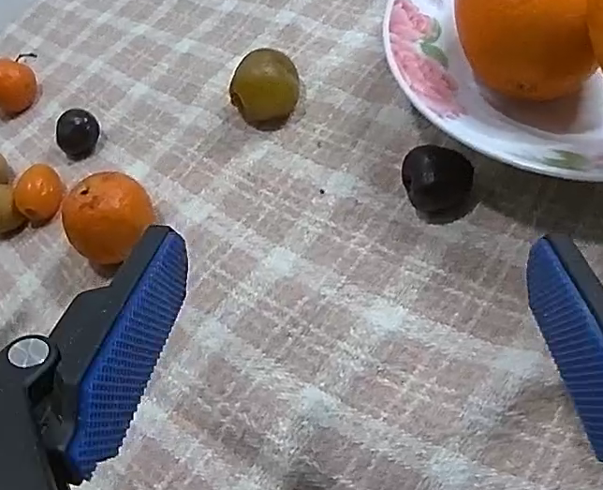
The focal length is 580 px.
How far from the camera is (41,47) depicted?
0.373m

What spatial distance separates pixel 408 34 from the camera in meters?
0.220

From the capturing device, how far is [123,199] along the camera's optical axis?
0.222 meters

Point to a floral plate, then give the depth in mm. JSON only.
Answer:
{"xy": [424, 41], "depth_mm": 221}

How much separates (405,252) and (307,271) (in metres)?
0.036

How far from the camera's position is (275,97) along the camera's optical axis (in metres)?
0.245

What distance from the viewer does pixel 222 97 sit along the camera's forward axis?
0.912ft

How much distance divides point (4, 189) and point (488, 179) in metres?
0.229

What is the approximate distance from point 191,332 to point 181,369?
15 mm

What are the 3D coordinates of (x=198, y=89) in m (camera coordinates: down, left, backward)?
(-0.079, 0.054, -0.288)

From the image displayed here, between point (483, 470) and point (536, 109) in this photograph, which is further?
point (536, 109)

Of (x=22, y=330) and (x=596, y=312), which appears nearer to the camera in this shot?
(x=596, y=312)

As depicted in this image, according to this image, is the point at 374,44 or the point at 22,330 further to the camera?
the point at 374,44

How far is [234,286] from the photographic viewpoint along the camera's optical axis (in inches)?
8.59

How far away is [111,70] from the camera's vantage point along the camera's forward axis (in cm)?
32.4

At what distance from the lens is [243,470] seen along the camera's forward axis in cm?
17.9

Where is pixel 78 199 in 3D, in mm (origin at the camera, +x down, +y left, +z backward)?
(-15, 90, -222)

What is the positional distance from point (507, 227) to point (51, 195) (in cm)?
20.6
